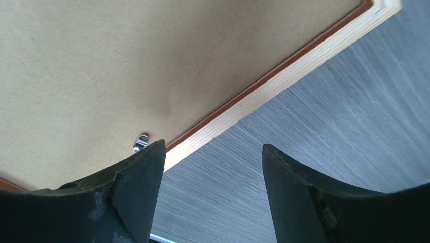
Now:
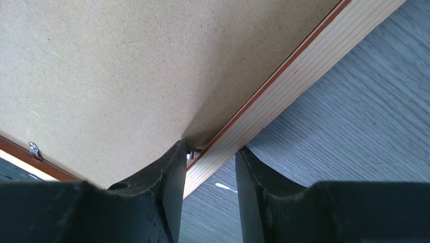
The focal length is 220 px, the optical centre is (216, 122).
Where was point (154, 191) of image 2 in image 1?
on the gripper
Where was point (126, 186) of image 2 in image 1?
on the gripper
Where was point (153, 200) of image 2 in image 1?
on the gripper
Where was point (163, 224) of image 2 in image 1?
on the gripper
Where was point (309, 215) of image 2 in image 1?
on the gripper
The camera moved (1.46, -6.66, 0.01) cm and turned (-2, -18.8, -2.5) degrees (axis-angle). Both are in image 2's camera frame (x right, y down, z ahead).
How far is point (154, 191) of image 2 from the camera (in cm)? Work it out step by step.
In image 1: it moves with the camera, so can't triangulate
Depth by eye ≈ 7.0 cm
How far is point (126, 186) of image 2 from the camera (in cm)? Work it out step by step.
In image 1: it moves with the camera, so can't triangulate
Depth by eye ≈ 7.4 cm
